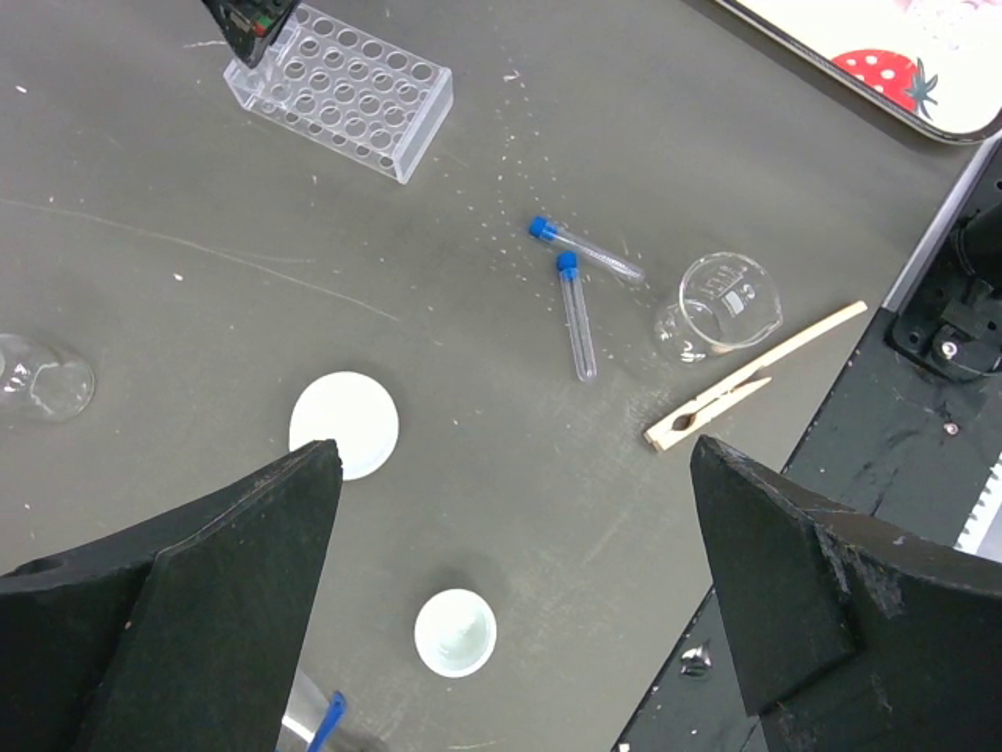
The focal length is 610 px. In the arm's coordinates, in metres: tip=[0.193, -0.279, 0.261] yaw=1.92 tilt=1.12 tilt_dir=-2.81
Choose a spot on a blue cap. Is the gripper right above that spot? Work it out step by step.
Blue cap: at (540, 227)
Spot straight below the gripper: (502, 503)
Offset right in the image ≈ 0.025 m
Offset up in the image ≈ 0.182 m
Image right, in the arm's axes = (cos(yaw), sin(yaw)) = (cos(1.92), sin(1.92)) = (-0.342, 0.940)
Image up, in the arm's axes = (-sin(yaw), cos(yaw)) = (-0.940, -0.342)
Move = offset right × image right + offset up × image up = 0.025 × (-0.342, 0.940) + 0.182 × (-0.940, -0.342) = (-0.180, -0.039) m
New position = tip + move = (0.193, -0.279) + (-0.180, -0.039) = (0.013, -0.318) m
Length of the move = √((-0.180)² + (-0.039)²) = 0.184 m
Lined up (within 0.02 m)? 0.184 ≥ 0.02, so no
